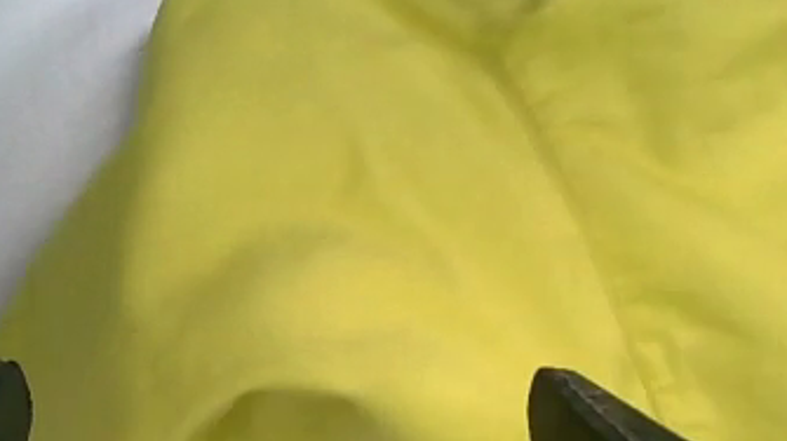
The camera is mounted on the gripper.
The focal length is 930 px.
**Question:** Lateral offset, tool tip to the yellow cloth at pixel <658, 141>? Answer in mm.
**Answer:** 120mm to the right

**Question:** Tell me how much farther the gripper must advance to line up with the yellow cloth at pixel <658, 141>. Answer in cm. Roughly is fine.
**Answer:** 15cm

